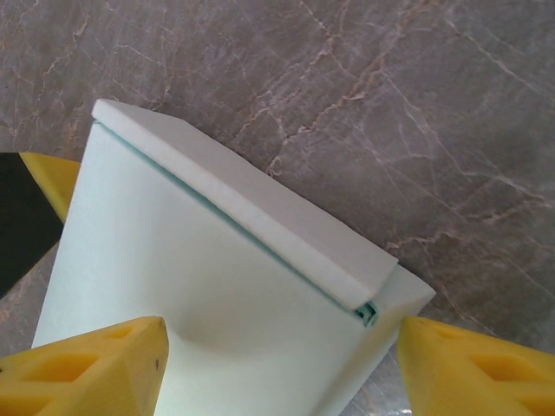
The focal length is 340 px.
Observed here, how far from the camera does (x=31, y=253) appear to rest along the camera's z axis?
0.13 m

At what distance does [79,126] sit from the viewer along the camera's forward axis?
178 millimetres

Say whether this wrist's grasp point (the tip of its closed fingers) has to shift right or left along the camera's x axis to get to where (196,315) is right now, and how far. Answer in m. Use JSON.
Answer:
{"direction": "left", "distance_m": 0.025}

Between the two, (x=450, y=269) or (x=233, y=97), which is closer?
(x=450, y=269)

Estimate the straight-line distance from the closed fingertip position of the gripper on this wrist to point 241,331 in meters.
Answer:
0.01

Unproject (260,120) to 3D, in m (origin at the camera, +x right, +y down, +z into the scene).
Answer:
(-0.008, -0.032, 0.127)

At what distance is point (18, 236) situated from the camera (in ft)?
0.42

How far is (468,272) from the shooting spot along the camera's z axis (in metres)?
0.10

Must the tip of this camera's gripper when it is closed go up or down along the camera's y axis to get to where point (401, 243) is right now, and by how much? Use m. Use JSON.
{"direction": "up", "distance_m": 0.023}

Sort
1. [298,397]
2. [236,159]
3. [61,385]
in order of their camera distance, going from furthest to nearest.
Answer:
[236,159] > [298,397] > [61,385]

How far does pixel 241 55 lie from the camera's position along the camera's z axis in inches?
5.05

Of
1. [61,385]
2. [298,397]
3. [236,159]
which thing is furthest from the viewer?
[236,159]

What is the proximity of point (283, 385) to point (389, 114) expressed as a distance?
0.278 feet

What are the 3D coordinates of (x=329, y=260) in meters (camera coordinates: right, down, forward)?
(0.012, 0.013, 0.081)

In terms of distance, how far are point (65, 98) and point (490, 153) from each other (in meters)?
0.20

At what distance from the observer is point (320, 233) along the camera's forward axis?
0.309 ft

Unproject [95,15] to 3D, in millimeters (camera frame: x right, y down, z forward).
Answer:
(-91, -93, 164)

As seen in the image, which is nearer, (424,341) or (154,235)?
(424,341)

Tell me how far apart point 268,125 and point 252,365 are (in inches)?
3.17

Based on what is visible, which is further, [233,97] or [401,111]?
[233,97]

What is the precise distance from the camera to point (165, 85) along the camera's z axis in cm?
14.7

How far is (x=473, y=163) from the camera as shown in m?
0.10

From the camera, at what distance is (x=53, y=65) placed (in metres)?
0.18

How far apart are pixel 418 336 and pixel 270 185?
6.3 centimetres

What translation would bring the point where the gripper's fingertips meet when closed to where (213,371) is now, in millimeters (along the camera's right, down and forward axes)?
(-20, 14, 7)

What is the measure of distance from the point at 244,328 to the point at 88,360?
0.126ft

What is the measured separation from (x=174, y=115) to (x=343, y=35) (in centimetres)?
7.7
